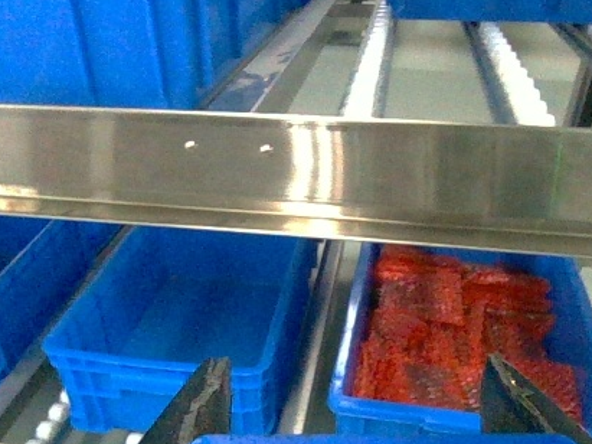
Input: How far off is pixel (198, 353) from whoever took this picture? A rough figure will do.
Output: 1013 mm
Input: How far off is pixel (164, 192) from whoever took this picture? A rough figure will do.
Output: 454 mm
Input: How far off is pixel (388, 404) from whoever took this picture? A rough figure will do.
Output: 687 mm
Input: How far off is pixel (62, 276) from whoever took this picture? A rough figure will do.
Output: 1145 mm
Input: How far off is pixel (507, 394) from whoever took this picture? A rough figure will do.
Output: 75 mm
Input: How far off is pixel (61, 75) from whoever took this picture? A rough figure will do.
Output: 500 mm
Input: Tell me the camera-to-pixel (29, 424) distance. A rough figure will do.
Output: 912 mm
